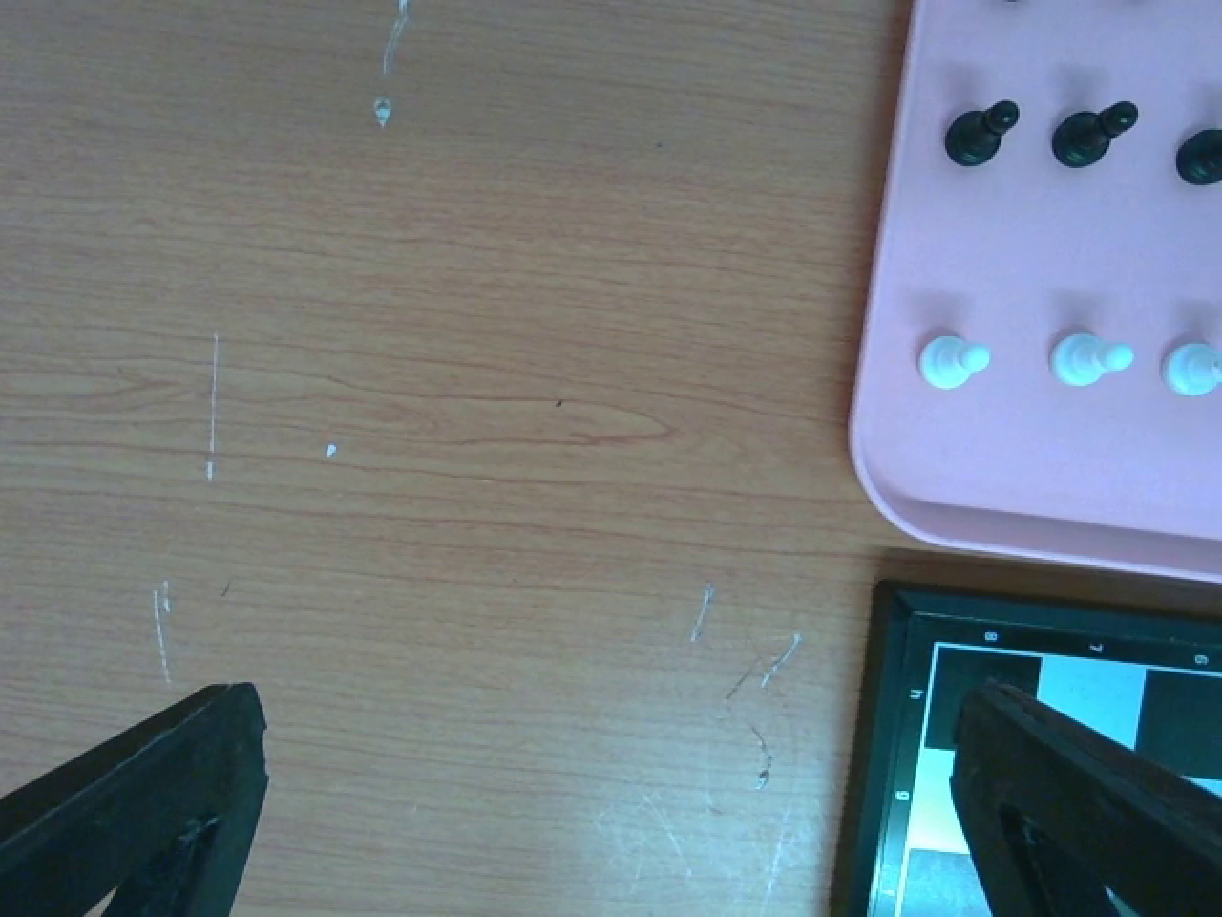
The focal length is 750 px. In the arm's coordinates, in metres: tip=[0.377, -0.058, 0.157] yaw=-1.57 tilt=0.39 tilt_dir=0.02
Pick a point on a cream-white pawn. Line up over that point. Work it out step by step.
Cream-white pawn: at (1194, 363)
Going straight down, the gripper lands at: (612, 552)
Gap right in the picture ≈ 0.175 m
Gap up in the picture ≈ 0.060 m
Picture right, in the arm's axes = (cos(yaw), sin(yaw)) = (cos(-1.57), sin(-1.57)) = (0.001, -1.000)
Picture up, in the arm's axes = (-sin(yaw), cos(yaw)) = (1.000, 0.001)
Move = gap right · picture right + gap up · picture up = 0.175 · (0.001, -1.000) + 0.060 · (1.000, 0.001) = (0.060, -0.175) m
New position = tip + move = (0.377, -0.058) + (0.060, -0.175) = (0.437, -0.233) m
Distance to move = √(0.060² + (-0.175)²) = 0.185 m
Lined up to begin with (within 0.02 m)? 0.185 ≥ 0.02, so no
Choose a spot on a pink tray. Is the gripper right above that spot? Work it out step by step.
Pink tray: at (1012, 253)
Going straight down, the gripper lands at: (612, 552)
Gap right in the picture ≈ 0.122 m
Gap up in the picture ≈ 0.094 m
Picture right, in the arm's axes = (cos(yaw), sin(yaw)) = (cos(-1.57), sin(-1.57)) = (0.001, -1.000)
Picture up, in the arm's axes = (-sin(yaw), cos(yaw)) = (1.000, 0.001)
Move = gap right · picture right + gap up · picture up = 0.122 · (0.001, -1.000) + 0.094 · (1.000, 0.001) = (0.094, -0.122) m
New position = tip + move = (0.377, -0.058) + (0.094, -0.122) = (0.471, -0.180) m
Distance to move = √(0.094² + (-0.122)²) = 0.154 m
Lined up (within 0.02 m)? 0.154 ≥ 0.02, so no
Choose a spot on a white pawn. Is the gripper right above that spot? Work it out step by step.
White pawn: at (951, 362)
Going straight down, the gripper lands at: (612, 552)
Gap right in the picture ≈ 0.101 m
Gap up in the picture ≈ 0.060 m
Picture right, in the arm's axes = (cos(yaw), sin(yaw)) = (cos(-1.57), sin(-1.57)) = (0.001, -1.000)
Picture up, in the arm's axes = (-sin(yaw), cos(yaw)) = (1.000, 0.001)
Move = gap right · picture right + gap up · picture up = 0.101 · (0.001, -1.000) + 0.060 · (1.000, 0.001) = (0.060, -0.101) m
New position = tip + move = (0.377, -0.058) + (0.060, -0.101) = (0.437, -0.159) m
Distance to move = √(0.060² + (-0.101)²) = 0.117 m
Lined up (within 0.02 m)? 0.117 ≥ 0.02, so no
